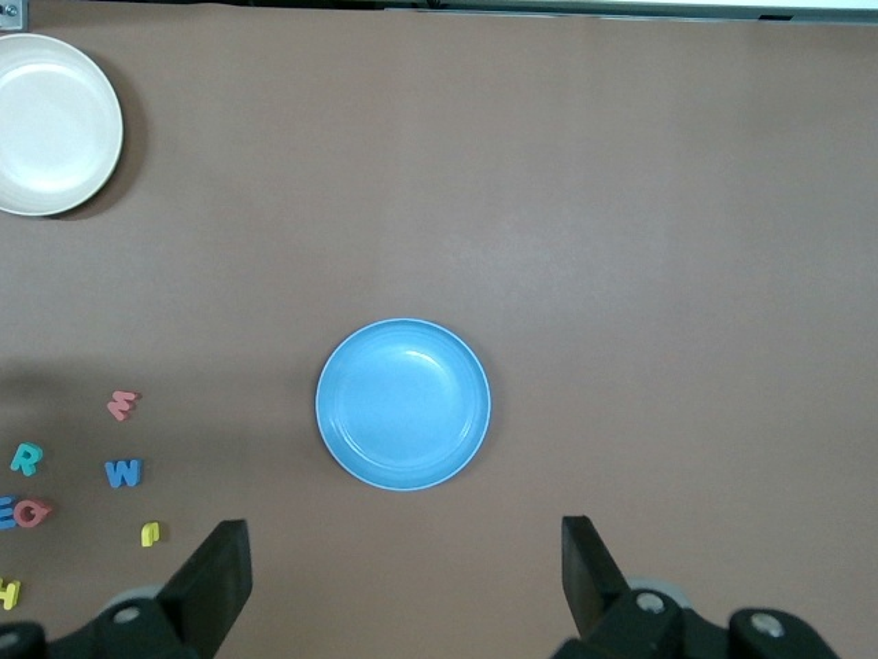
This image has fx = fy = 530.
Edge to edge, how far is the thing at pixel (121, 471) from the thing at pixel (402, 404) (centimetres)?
21.9
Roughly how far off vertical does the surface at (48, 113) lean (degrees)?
89
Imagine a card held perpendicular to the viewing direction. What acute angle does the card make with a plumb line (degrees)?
88
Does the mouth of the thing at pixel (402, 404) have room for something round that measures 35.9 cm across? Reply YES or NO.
NO
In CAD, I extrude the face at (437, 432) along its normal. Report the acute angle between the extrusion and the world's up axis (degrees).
2
